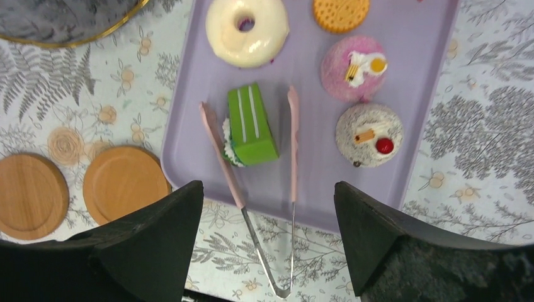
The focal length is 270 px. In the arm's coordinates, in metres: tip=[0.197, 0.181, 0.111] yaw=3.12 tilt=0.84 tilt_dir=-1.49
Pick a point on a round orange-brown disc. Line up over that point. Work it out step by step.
Round orange-brown disc: pixel (124, 182)
Going straight down, the gripper lands at: (281, 169)
Offset right in the picture ≈ -0.153 m
Offset up in the picture ≈ -0.013 m
Picture right, in the arm's axes = (cos(yaw), sin(yaw)) = (cos(3.12), sin(3.12)) = (-1.000, 0.022)
Picture up, in the arm's axes = (-sin(yaw), cos(yaw)) = (-0.022, -1.000)
Move = offset right × picture right + offset up × picture up = -0.153 × (-1.000, 0.022) + (-0.013) × (-0.022, -1.000) = (0.153, 0.010) m
New position = tip + move = (0.197, 0.181) + (0.153, 0.010) = (0.350, 0.191) m
Length of the move = √(0.153² + 0.010²) = 0.153 m
Already lined up (within 0.02 m)? 0.153 ≥ 0.02, so no
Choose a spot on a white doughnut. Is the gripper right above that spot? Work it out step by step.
White doughnut: pixel (247, 48)
Going straight down, the gripper lands at: (281, 169)
Offset right in the picture ≈ -0.025 m
Offset up in the picture ≈ 0.099 m
Picture right, in the arm's axes = (cos(yaw), sin(yaw)) = (cos(3.12), sin(3.12)) = (-1.000, 0.022)
Picture up, in the arm's axes = (-sin(yaw), cos(yaw)) = (-0.022, -1.000)
Move = offset right × picture right + offset up × picture up = -0.025 × (-1.000, 0.022) + 0.099 × (-0.022, -1.000) = (0.023, -0.100) m
New position = tip + move = (0.197, 0.181) + (0.023, -0.100) = (0.220, 0.081) m
Length of the move = √(0.023² + (-0.100)²) = 0.103 m
Lined up (within 0.02 m)? 0.103 ≥ 0.02, so no
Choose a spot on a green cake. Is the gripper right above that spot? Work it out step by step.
Green cake: pixel (250, 149)
Going straight down, the gripper lands at: (281, 169)
Offset right in the picture ≈ -0.020 m
Offset up in the picture ≈ 0.020 m
Picture right, in the arm's axes = (cos(yaw), sin(yaw)) = (cos(3.12), sin(3.12)) = (-1.000, 0.022)
Picture up, in the arm's axes = (-sin(yaw), cos(yaw)) = (-0.022, -1.000)
Move = offset right × picture right + offset up × picture up = -0.020 × (-1.000, 0.022) + 0.020 × (-0.022, -1.000) = (0.020, -0.020) m
New position = tip + move = (0.197, 0.181) + (0.020, -0.020) = (0.217, 0.161) m
Length of the move = √(0.020² + (-0.020)²) = 0.028 m
Lined up (within 0.02 m)? 0.028 ≥ 0.02, so no
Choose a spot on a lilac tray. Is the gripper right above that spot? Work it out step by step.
Lilac tray: pixel (409, 24)
Going straight down, the gripper lands at: (281, 169)
Offset right in the picture ≈ 0.111 m
Offset up in the picture ≈ 0.127 m
Picture right, in the arm's axes = (cos(yaw), sin(yaw)) = (cos(3.12), sin(3.12)) = (-1.000, 0.022)
Picture up, in the arm's axes = (-sin(yaw), cos(yaw)) = (-0.022, -1.000)
Move = offset right × picture right + offset up × picture up = 0.111 × (-1.000, 0.022) + 0.127 × (-0.022, -1.000) = (-0.114, -0.125) m
New position = tip + move = (0.197, 0.181) + (-0.114, -0.125) = (0.083, 0.056) m
Length of the move = √((-0.114)² + (-0.125)²) = 0.169 m
Lined up (within 0.02 m)? 0.169 ≥ 0.02, so no
